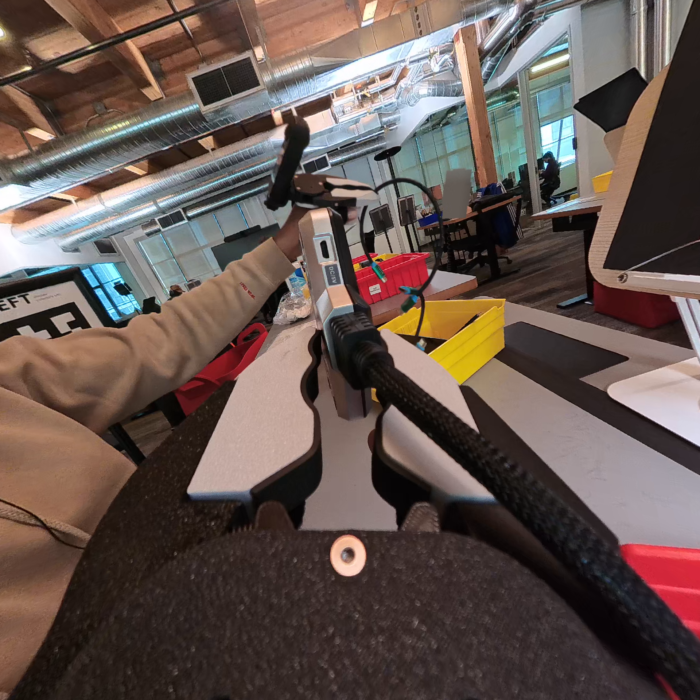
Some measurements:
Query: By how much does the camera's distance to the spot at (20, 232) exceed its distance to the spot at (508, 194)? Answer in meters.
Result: 1.32 meters
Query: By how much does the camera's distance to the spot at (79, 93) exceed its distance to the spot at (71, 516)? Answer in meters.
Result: 2.89 meters
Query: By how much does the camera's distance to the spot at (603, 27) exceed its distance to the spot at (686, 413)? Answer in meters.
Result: 3.16 meters
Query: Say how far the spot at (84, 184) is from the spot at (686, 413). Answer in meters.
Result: 6.67 meters
